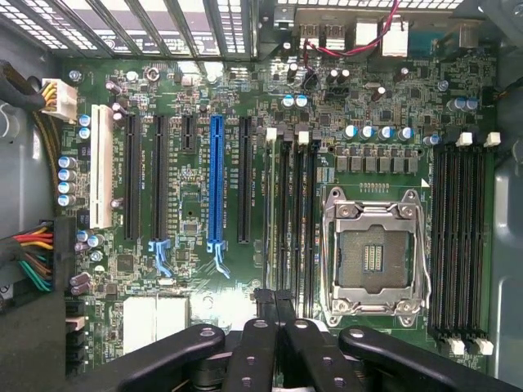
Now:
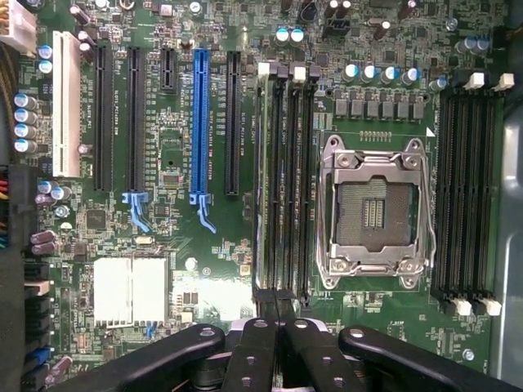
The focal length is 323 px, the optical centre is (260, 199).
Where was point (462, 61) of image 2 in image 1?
[454, 118]
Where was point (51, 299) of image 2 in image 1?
[86, 332]
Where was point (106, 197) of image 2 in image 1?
[134, 243]
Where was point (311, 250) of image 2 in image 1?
[316, 291]
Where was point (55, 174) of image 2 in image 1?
[91, 226]
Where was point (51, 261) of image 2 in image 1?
[86, 299]
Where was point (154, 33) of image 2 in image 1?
[176, 100]
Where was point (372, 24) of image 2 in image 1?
[369, 87]
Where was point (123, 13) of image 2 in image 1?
[150, 84]
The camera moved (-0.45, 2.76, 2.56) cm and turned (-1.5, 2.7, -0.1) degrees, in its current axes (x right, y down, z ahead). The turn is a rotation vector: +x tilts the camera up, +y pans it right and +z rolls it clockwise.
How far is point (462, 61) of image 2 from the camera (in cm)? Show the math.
In image 1: (454, 118)
Lens distortion: small
With the camera's turn undone = (454, 118) rotated by (1.5, -2.7, 0.1) degrees = (435, 112)
Shift in y = 112 - 61 = 51 px
Pixels from centre = 112 - 199 = -87 px
Depth = (focal length · move down - pixels from centre · move ahead) / shift = (323 · 2.76 - (-87) · 2.56) / 51 = (891.48 - (-222.72)) / 51 = 1114.2 / 51 = 21.8 cm
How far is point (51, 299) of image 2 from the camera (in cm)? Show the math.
In image 1: (86, 332)
Lens distortion: small
With the camera's turn undone = (86, 332) rotated by (1.5, -2.7, 0.1) degrees = (68, 325)
Shift in y = 325 - 299 = 26 px
Pixels from centre = 325 - 199 = 126 px
Depth = (focal length · move down - pixels from centre · move ahead) / shift = (323 · 2.76 - 126 · 2.56) / 26 = (891.48 - 322.56) / 26 = 568.92 / 26 = 21.9 cm
